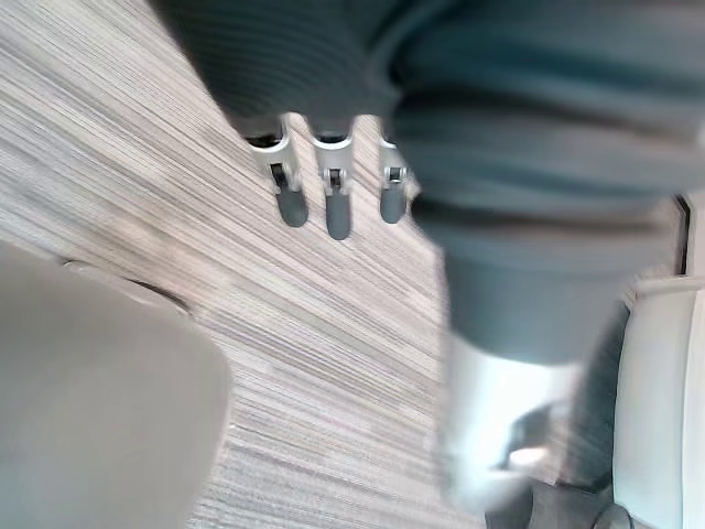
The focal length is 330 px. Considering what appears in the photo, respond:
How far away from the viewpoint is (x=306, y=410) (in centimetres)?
56.6

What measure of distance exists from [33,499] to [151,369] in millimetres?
60

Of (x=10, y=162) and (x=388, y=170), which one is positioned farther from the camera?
(x=10, y=162)

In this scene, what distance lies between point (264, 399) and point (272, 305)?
148mm

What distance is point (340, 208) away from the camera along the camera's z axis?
170 millimetres

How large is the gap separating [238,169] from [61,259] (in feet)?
0.840

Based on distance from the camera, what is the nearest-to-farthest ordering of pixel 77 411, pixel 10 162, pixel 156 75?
pixel 77 411, pixel 10 162, pixel 156 75

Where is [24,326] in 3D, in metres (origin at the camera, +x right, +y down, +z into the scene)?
(-0.136, 0.021, 0.134)

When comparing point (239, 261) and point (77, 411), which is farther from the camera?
point (239, 261)

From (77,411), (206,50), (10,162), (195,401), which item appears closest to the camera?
(206,50)

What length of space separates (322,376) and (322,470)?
15.9 cm

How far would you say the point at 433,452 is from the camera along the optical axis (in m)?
0.711

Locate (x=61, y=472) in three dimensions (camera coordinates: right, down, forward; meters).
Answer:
(-0.112, 0.074, 0.124)

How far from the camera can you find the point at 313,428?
1.874 ft

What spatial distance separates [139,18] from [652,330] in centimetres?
125.2

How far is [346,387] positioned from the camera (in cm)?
60.8

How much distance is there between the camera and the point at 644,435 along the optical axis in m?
0.793

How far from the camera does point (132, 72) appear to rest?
456mm

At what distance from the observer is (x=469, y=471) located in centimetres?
11.8

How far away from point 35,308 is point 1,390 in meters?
0.034

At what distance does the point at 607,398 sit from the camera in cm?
101.4

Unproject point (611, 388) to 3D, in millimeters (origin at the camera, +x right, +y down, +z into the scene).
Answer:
(765, 348, 1019)
